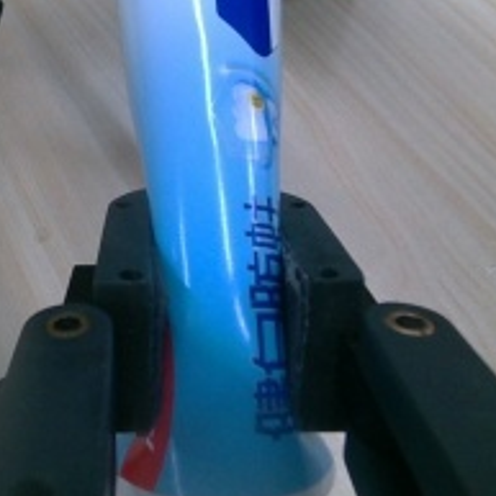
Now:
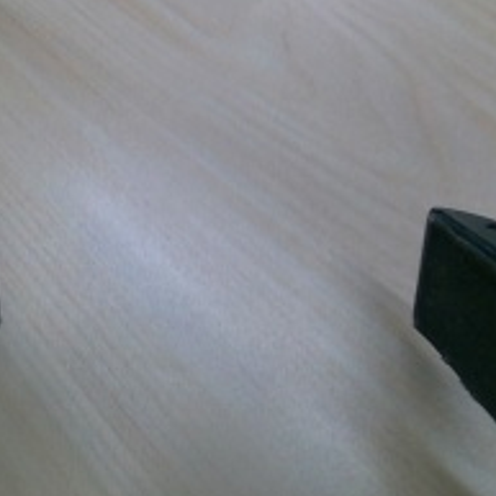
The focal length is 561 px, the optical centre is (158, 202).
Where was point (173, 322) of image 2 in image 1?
out of view
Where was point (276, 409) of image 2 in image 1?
out of view
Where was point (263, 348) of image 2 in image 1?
out of view
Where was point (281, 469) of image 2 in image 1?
out of view
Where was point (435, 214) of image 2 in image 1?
on the gripper
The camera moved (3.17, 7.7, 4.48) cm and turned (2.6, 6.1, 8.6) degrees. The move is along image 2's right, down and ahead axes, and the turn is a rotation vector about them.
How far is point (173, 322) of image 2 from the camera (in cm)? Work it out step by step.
Same point in image 1: out of view, so can't triangulate
Estimated depth ≈ 11.7 cm
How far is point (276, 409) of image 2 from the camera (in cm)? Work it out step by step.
Same point in image 1: out of view, so can't triangulate
Estimated depth ≈ 10.6 cm
